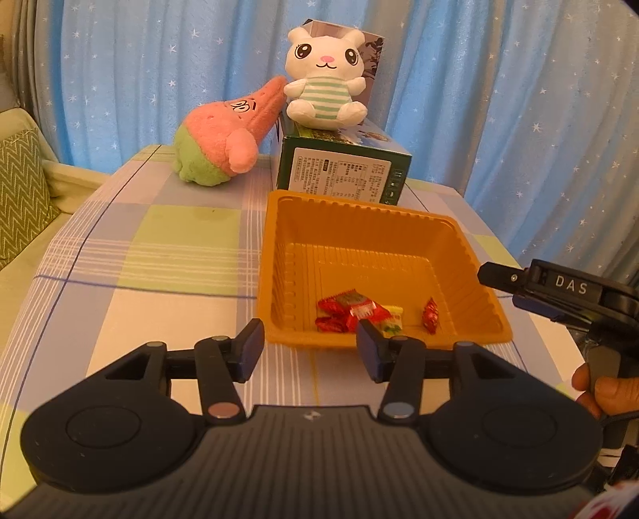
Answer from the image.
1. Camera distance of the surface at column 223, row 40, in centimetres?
60.1 cm
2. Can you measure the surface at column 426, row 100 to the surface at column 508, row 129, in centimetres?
25.5 cm
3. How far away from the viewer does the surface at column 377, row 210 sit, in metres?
0.389 m
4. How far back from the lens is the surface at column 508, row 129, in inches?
25.8 in
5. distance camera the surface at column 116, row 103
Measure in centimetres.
76.2 cm
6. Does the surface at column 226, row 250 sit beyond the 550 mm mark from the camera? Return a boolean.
false
